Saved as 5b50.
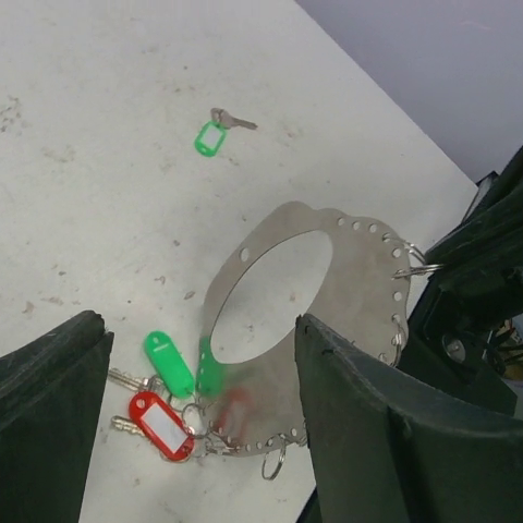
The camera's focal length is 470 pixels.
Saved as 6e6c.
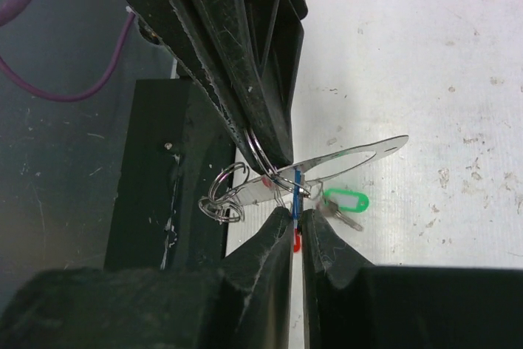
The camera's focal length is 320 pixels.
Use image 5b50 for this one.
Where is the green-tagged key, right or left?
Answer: left
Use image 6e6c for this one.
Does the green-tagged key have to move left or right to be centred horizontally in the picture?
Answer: left
